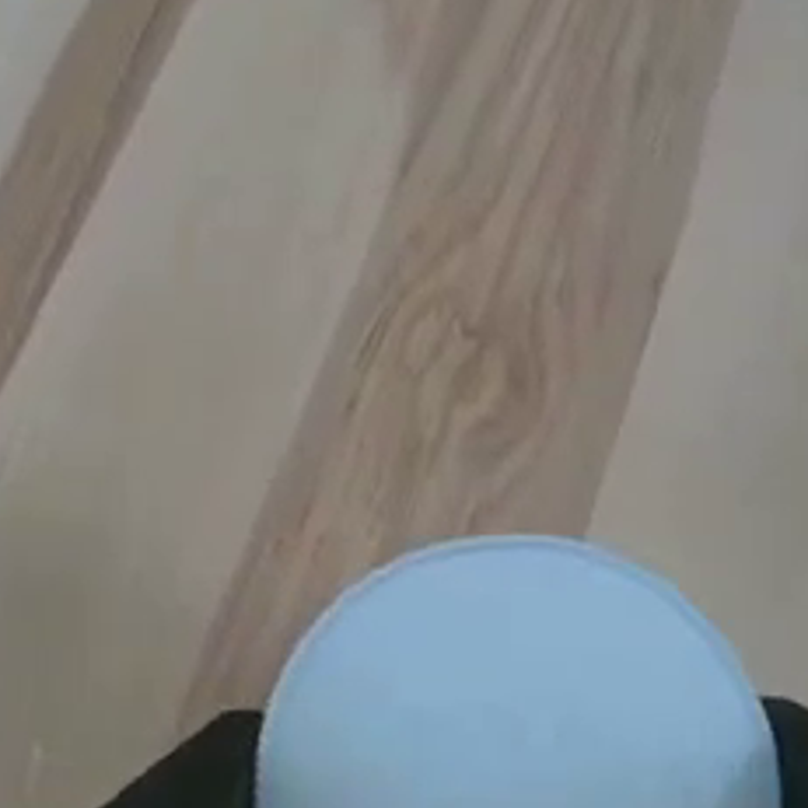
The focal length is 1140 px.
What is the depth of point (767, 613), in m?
0.171
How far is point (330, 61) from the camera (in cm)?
19.1
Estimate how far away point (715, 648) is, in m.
0.095
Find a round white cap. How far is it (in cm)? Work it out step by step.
Pixel: (519, 753)
Opposite edges: (257, 806), (778, 806)
Size in pixels = 778 − 257 = 521 px
True size ≈ 4.2 cm
Distance = focal length × true size / size in pixels = 1140 × 4.2 / 521 = 9.2 cm
